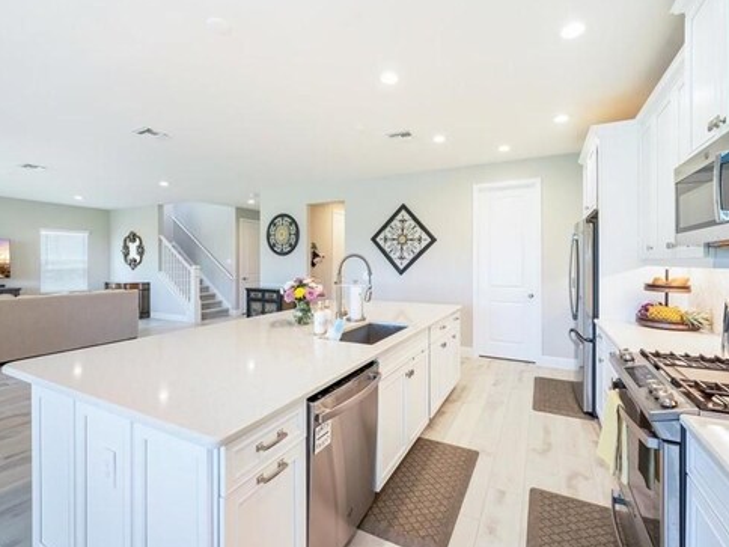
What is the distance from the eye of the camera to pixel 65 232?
824 cm

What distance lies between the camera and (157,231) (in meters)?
8.14

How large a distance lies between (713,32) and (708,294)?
5.86 feet

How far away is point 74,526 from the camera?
139cm

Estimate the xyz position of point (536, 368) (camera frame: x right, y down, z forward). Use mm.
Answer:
(2067, 1125, 4186)

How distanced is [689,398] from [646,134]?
204 cm

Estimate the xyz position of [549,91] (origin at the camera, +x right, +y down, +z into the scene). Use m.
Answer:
(1.40, -1.37, 2.60)

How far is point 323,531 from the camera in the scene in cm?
145

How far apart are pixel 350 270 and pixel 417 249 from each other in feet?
4.10

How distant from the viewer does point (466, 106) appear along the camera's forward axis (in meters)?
2.90

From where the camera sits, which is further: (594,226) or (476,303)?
(476,303)

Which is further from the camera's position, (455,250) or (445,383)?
(455,250)

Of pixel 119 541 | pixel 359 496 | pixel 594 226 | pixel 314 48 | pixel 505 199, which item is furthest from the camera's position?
pixel 505 199

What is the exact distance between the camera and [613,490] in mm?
1835

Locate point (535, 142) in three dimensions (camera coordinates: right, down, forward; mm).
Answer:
(1843, -1403, 3726)

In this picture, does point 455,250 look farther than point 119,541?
Yes

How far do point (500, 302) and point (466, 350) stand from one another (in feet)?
2.59

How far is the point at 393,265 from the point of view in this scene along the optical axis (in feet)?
17.3

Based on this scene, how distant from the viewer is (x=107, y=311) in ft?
18.5

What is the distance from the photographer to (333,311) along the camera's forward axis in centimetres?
308

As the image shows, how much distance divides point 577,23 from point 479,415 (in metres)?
2.79

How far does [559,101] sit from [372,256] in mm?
3244

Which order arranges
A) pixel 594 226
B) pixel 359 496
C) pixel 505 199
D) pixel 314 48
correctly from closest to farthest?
pixel 359 496
pixel 314 48
pixel 594 226
pixel 505 199
